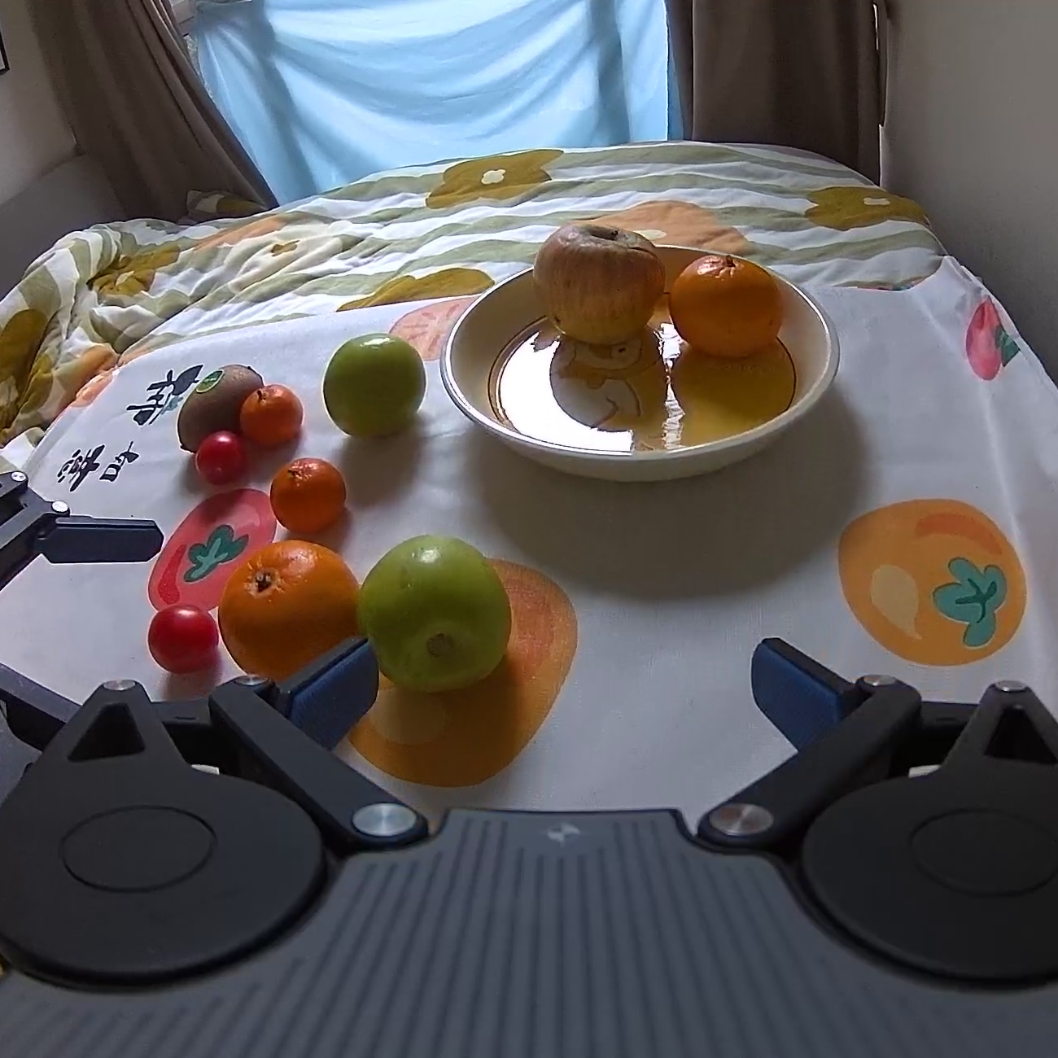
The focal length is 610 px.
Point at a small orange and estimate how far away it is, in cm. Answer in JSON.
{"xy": [725, 306], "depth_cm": 28.0}
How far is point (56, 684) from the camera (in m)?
0.224
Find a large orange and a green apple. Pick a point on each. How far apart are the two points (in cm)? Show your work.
Large orange: pixel (287, 604), depth: about 19.5 cm
Green apple: pixel (431, 604), depth: about 18.4 cm
Difference across the image: about 5.5 cm
Depth difference = 19.5 - 18.4 = 1.1 cm
Distance = sqrt(difference across the image^2 + depth difference^2) = sqrt(5.5^2 + 1.1^2) = 5.6 cm
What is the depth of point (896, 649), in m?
0.193
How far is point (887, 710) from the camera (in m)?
0.077
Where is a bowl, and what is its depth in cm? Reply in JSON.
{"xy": [509, 317], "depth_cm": 34.4}
